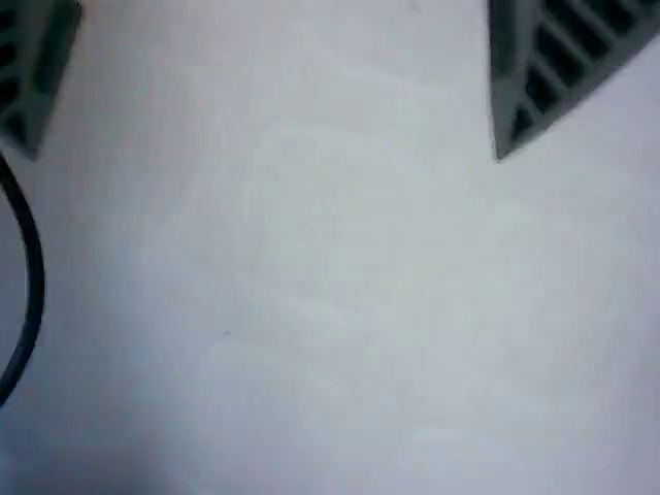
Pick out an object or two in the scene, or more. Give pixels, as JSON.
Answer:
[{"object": "black cable", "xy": [31, 279]}]

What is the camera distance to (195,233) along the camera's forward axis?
271mm
